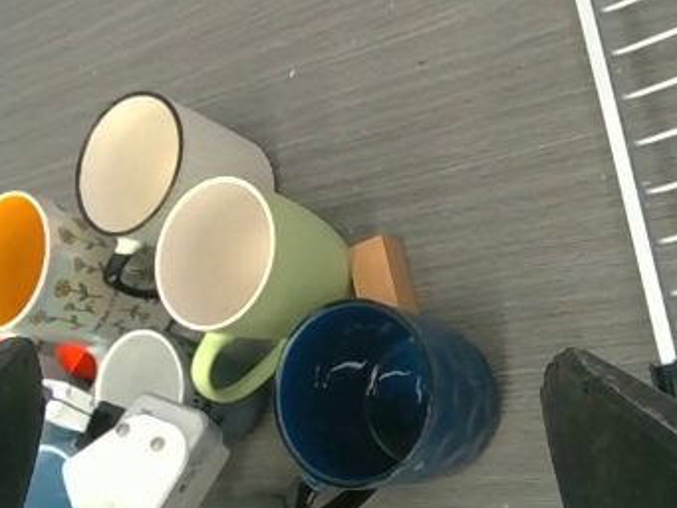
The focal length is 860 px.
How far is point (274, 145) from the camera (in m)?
0.57
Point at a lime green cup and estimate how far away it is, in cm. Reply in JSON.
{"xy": [263, 292], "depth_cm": 42.3}
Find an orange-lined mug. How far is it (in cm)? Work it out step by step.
Location: (34, 290)
Edge pixels: (56, 340), (75, 216)
Size in pixels = sqrt((75 - 56)^2 + (340 - 216)^2) = 125 px
Real size ≈ 7.7 cm
Depth = focal length * real size / size in pixels = 860 * 7.7 / 125 = 53.0 cm
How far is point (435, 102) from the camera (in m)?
0.51
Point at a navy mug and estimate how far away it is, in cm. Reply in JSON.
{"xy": [384, 380], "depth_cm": 47.0}
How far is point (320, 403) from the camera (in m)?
0.45
